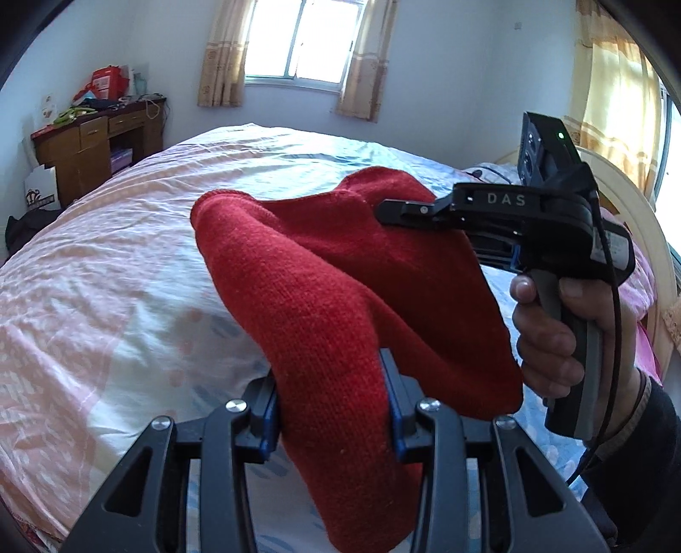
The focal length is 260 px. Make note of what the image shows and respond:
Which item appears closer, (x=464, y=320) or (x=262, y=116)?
(x=464, y=320)

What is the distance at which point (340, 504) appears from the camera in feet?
0.223

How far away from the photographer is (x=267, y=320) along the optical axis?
0.312ft

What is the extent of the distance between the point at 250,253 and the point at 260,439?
7.6 cm

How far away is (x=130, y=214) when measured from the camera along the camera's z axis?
0.959 feet

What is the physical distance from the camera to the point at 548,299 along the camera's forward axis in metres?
0.101

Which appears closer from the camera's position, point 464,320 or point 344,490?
point 344,490

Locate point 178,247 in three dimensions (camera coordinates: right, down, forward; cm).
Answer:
(-18.3, -5.1, 26.7)

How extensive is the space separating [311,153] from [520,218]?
2.527ft

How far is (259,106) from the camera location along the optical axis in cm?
168.7

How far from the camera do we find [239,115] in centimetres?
170.3

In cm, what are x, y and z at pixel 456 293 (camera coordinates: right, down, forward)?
(7.2, 0.2, 13.9)

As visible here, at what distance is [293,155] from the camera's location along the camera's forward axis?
2.236ft

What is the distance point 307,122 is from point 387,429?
226.5 cm

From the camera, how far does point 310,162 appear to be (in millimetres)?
648

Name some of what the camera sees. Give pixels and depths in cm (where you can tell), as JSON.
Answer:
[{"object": "bed", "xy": [106, 277]}, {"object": "red knit", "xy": [340, 298], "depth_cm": 9.8}]

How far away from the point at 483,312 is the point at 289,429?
0.408ft

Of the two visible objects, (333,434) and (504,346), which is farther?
(504,346)
